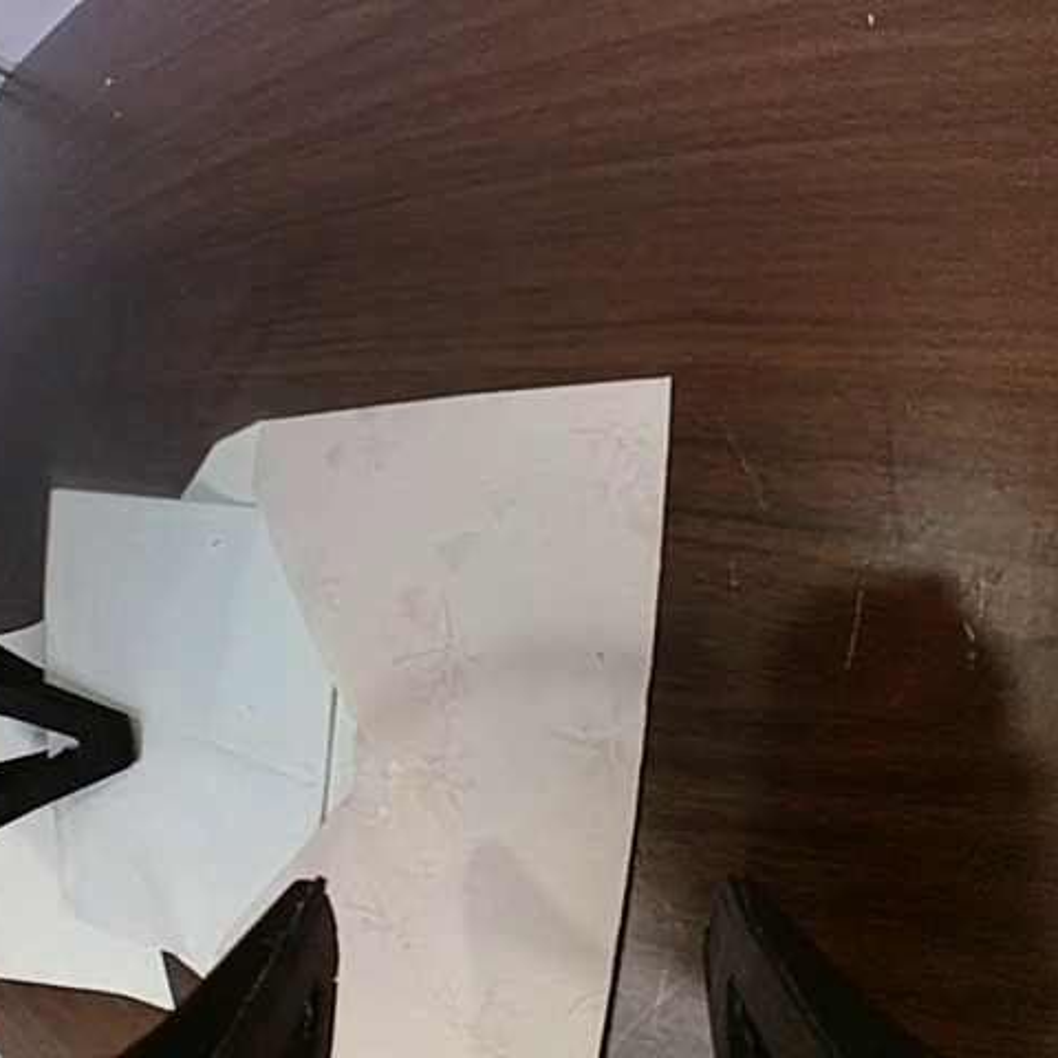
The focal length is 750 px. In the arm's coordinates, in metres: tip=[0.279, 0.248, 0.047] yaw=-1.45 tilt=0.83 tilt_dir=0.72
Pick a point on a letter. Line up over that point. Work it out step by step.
Letter: pixel (157, 662)
Where the gripper would land: (629, 871)
Offset right in the image ≈ -0.127 m
Offset up in the image ≈ 0.041 m
Image right, in the arm's axes = (cos(yaw), sin(yaw)) = (cos(-1.45), sin(-1.45)) = (0.121, -0.993)
Image up, in the arm's axes = (-sin(yaw), cos(yaw)) = (0.993, 0.121)
Move = offset right * image right + offset up * image up = -0.127 * (0.121, -0.993) + 0.041 * (0.993, 0.121) = (0.025, 0.131) m
New position = tip + move = (0.279, 0.248) + (0.025, 0.131) = (0.304, 0.379) m
Length of the move = sqrt(0.025^2 + 0.131^2) = 0.133 m
Lined up before the move (within 0.02 m)? 0.133 >= 0.02, so no
